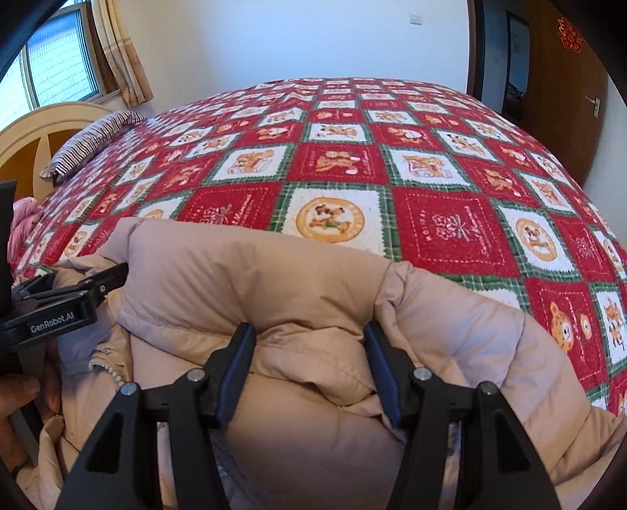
* **the surface at column 429, row 236 observed depth:** 15.6 cm
* **viewer distance to the surface at column 291, row 72:** 132.4 cm
* **camera depth of the surface at column 311, row 182:** 21.0 cm
* **depth difference (the surface at column 301, row 194 farther than the surface at column 396, row 347):** 11.0 cm
